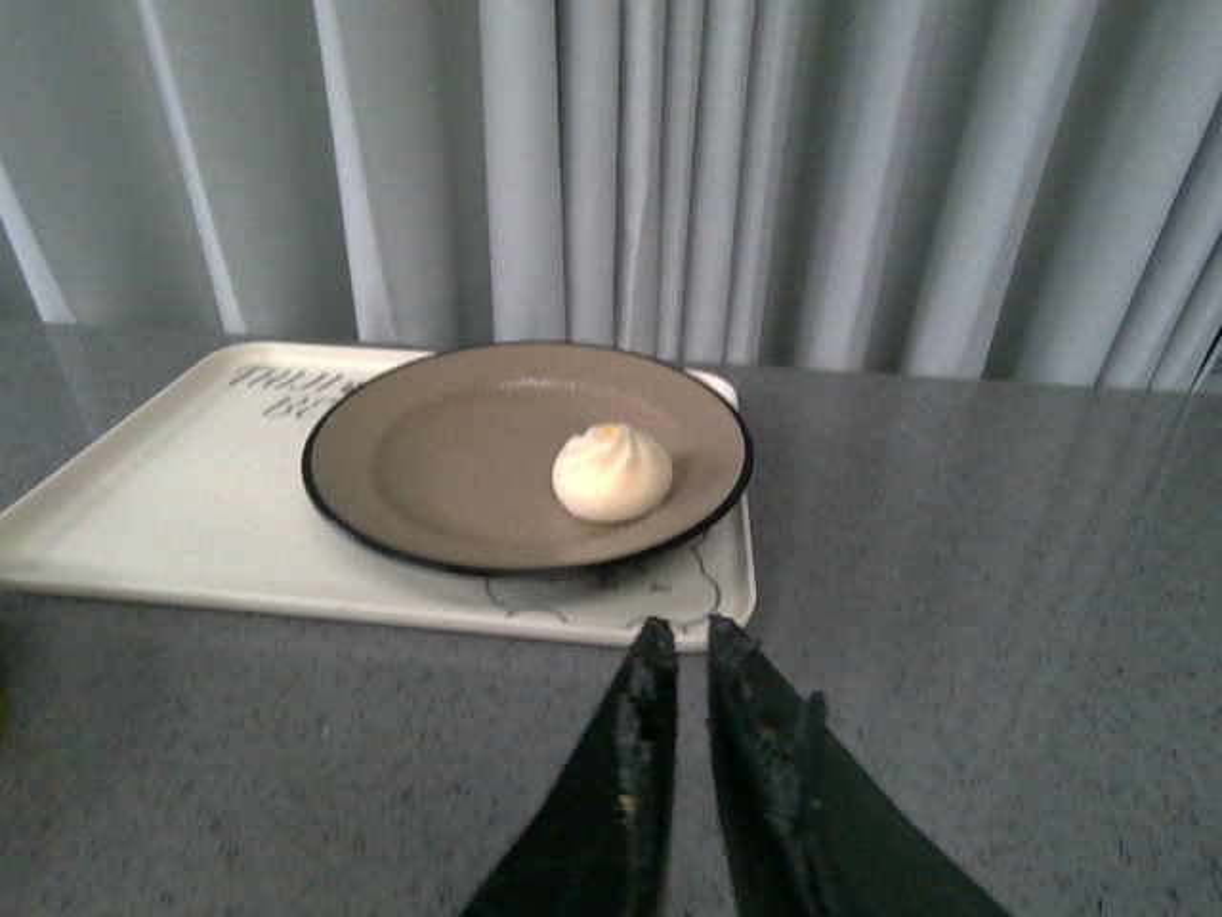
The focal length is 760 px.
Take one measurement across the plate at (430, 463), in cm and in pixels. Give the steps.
True span ≈ 22.0 cm
Edges: (302, 458), (751, 458)
Span in the image = 751 - 302 = 449 px
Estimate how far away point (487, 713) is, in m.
0.303
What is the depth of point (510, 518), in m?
0.386
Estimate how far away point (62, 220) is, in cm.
59.7
